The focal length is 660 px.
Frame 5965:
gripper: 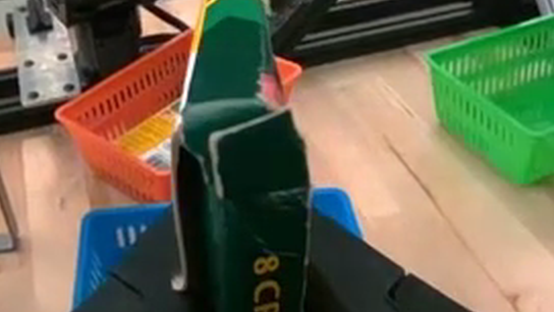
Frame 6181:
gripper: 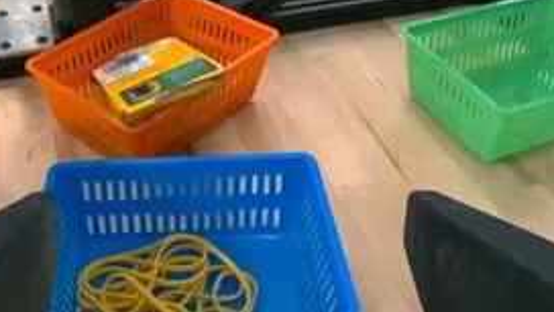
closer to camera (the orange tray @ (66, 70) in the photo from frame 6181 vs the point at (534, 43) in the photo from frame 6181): the orange tray @ (66, 70) in the photo from frame 6181
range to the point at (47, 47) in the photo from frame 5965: 57.8 centimeters
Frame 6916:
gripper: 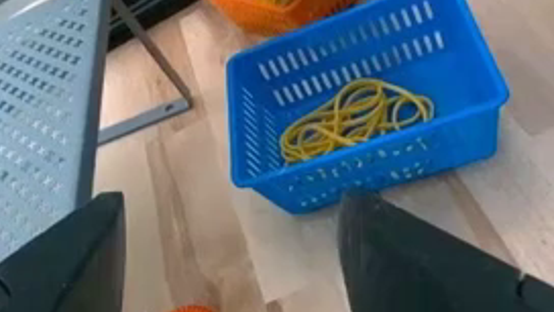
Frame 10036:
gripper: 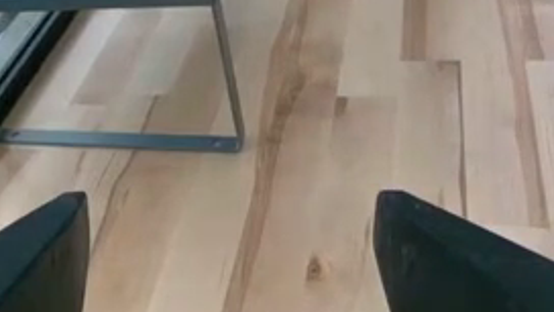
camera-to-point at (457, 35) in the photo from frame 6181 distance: 53.2 centimeters
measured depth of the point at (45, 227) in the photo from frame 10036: 8.7 centimeters
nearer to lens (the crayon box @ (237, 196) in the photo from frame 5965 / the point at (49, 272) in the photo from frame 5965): the crayon box @ (237, 196) in the photo from frame 5965
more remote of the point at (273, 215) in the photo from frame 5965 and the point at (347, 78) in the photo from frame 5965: the point at (347, 78) in the photo from frame 5965
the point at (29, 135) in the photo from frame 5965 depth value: 51.9 centimeters
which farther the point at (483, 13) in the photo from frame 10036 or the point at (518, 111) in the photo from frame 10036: the point at (483, 13) in the photo from frame 10036
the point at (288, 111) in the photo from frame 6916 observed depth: 46.8 centimeters
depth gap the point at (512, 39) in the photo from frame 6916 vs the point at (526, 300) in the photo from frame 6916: 36.2 centimeters
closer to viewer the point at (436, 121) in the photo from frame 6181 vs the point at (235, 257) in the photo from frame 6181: the point at (235, 257) in the photo from frame 6181
